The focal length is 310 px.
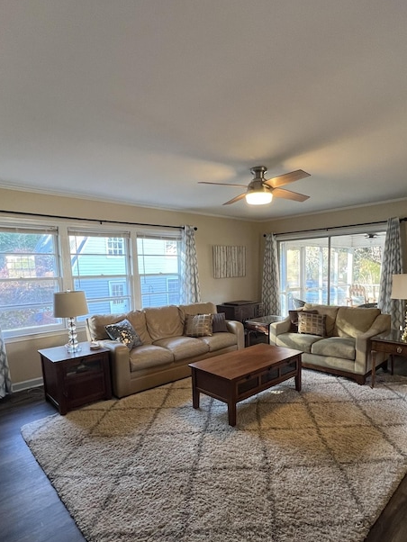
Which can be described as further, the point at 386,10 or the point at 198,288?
the point at 198,288

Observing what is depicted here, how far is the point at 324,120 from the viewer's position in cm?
229

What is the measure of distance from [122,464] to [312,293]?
4.99 m

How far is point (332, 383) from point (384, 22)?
3448 mm

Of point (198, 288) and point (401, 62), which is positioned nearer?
point (401, 62)

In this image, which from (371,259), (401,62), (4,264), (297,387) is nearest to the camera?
(401,62)

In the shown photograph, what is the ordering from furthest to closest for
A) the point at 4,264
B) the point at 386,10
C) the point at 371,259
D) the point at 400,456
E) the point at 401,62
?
the point at 371,259 > the point at 4,264 > the point at 400,456 > the point at 401,62 > the point at 386,10

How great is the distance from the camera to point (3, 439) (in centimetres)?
280

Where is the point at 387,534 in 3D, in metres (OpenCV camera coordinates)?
(1.04, 1.49, 1.52)

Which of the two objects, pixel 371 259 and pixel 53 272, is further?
pixel 371 259

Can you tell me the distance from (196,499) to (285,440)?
96 cm

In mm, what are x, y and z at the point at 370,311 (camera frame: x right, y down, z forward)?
(2352, 581, 4139)

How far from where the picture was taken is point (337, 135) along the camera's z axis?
8.31 ft

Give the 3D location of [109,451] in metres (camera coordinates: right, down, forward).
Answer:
(-0.77, 1.50, 2.47)

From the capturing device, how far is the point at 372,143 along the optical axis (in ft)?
8.79

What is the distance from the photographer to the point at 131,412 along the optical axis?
3.14 meters

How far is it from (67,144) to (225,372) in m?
2.45

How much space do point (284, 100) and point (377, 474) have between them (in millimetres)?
2596

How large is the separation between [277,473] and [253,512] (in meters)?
0.41

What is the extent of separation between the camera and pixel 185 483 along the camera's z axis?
2021 mm

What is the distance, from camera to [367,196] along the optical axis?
4.64 m

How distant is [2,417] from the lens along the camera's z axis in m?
3.26

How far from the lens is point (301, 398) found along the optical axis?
129 inches
